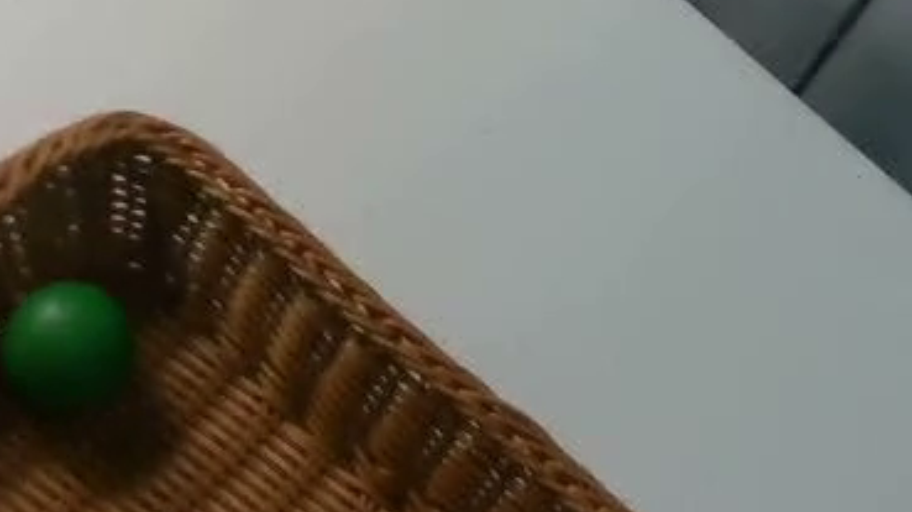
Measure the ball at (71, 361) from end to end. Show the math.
Physical size ≈ 4.3 cm
Opposite edges: (46, 285), (87, 407)
Size in pixels = √((87 - 46)² + (407 - 285)²) = 129 px
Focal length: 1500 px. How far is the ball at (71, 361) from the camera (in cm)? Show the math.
Distance = focal length × physical size / size in pixels = 1500 × 4.3 / 129 = 50.0 cm
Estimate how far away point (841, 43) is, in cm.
76.1
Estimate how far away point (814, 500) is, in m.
0.62
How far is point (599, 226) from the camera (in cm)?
64.9
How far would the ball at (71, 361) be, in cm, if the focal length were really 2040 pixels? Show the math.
Distance = focal length × physical size / size in pixels = 2040 × 4.3 / 129 = 68.0 cm
